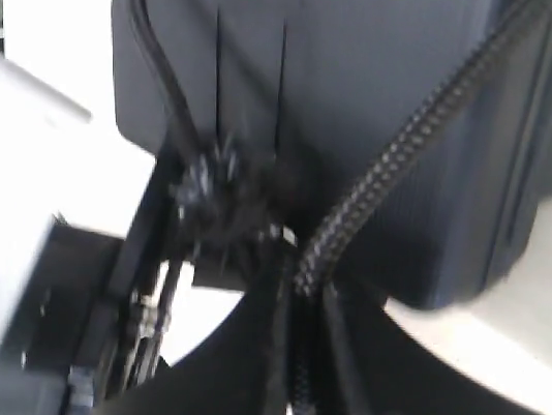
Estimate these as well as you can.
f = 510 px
Distance of the surface at x=101, y=147 from camera < 30 inches?
[A] No
[B] Yes
=> B
Which is more close to camera, the surface at x=537, y=215 or the surface at x=418, y=142?
[A] the surface at x=418, y=142
[B] the surface at x=537, y=215
=> A
Estimate how far from the lens the surface at x=96, y=40 is.
[A] 25.2 inches
[B] 16.3 inches
[C] 10.6 inches
=> B
Which is at a greater distance from the camera, the surface at x=52, y=342 or the surface at x=16, y=27?
[A] the surface at x=52, y=342
[B] the surface at x=16, y=27
=> B
The surface at x=102, y=280 is how far from the camera?
[A] 6.2 inches
[B] 17.2 inches
[C] 10.3 inches
[D] 3.8 inches
=> A
Work out how far the surface at x=96, y=40 is from the surface at x=101, y=147.
[A] 5.5 inches
[B] 2.4 inches
[C] 3.6 inches
[D] 8.2 inches
=> C
